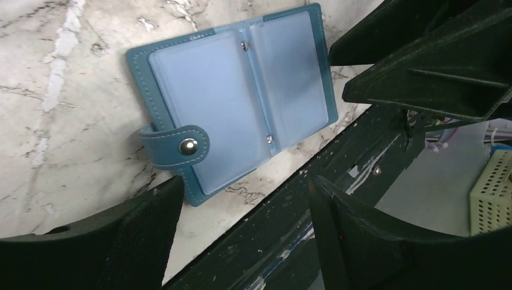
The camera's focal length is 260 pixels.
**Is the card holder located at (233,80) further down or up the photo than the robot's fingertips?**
Up.

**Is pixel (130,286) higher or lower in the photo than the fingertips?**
Lower.

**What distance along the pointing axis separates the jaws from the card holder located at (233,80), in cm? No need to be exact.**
7 centimeters.

